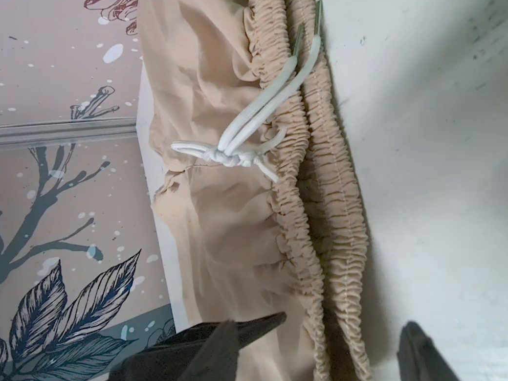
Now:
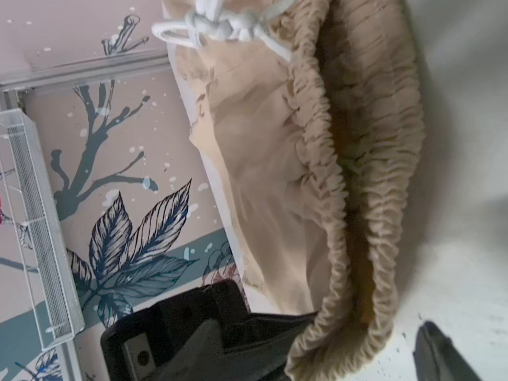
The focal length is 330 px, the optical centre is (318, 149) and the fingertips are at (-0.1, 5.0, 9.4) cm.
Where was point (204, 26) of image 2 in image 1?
[221, 158]
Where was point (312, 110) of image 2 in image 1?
[295, 219]
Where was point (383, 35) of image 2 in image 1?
[338, 177]
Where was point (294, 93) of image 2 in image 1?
[278, 202]
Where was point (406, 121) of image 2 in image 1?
[355, 234]
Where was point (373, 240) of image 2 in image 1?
[341, 315]
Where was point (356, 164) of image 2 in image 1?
[321, 259]
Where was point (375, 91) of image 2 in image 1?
[334, 211]
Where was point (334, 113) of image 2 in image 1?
[309, 222]
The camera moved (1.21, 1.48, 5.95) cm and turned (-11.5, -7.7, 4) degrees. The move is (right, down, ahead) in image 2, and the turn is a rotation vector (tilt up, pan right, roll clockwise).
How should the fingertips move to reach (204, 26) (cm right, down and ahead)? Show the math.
Match in image 1: (221, 158)
Lens distortion: small, but non-square pixels can throw off triangulation
Depth by eye ≈ 13.3 cm
Right of the camera ≈ -4.6 cm
Down from the camera ≈ -4.7 cm
Offset = (right, down, depth) - fingertips = (-4.6, -4.7, 13.3) - (-0.1, 5.0, 9.4) = (-4.5, -9.7, 3.9) cm
Between the fingers? no
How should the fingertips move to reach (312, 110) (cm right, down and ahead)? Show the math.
Match in image 1: (295, 219)
Lens distortion: small, but non-square pixels can throw off triangulation
Depth by eye ≈ 13.0 cm
Right of the camera = (x - centre x) · depth / focal length = (312 - 318) · 13.0 / 330 = -0.2 cm
Down from the camera = (y - centre y) · depth / focal length = (110 - 149) · 13.0 / 330 = -1.5 cm
Offset = (right, down, depth) - fingertips = (-0.2, -1.5, 13.0) - (-0.1, 5.0, 9.4) = (-0.1, -6.5, 3.6) cm
Between the fingers? no
